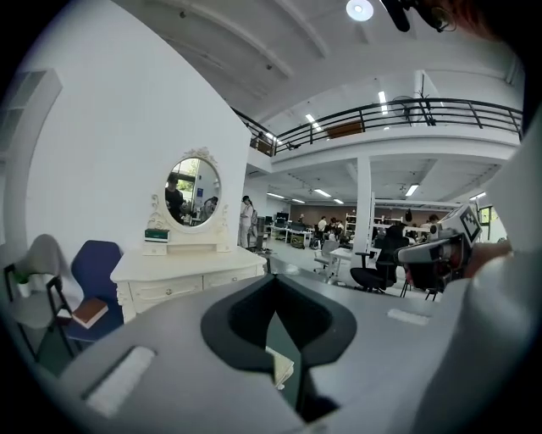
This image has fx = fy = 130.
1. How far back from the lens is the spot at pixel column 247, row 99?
388.6 centimetres
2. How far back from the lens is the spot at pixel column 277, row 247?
479.8 centimetres
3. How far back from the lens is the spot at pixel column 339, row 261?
277.7 centimetres
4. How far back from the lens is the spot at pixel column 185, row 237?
86.1 centimetres
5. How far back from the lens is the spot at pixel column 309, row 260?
367.5 centimetres
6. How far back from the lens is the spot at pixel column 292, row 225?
514.8 centimetres
